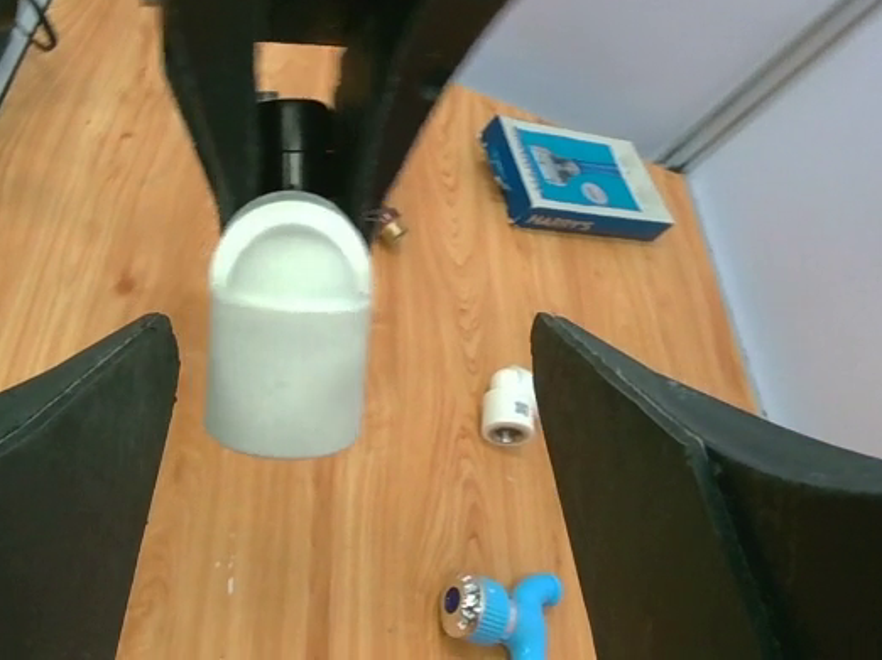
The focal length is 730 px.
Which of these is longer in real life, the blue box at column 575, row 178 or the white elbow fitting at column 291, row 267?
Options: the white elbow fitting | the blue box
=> the blue box
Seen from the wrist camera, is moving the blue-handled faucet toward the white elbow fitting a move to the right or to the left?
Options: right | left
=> left
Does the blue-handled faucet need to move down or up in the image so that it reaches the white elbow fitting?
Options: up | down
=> up
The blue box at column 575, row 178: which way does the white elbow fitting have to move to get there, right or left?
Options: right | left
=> right
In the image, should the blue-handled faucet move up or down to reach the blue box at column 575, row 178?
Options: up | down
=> up
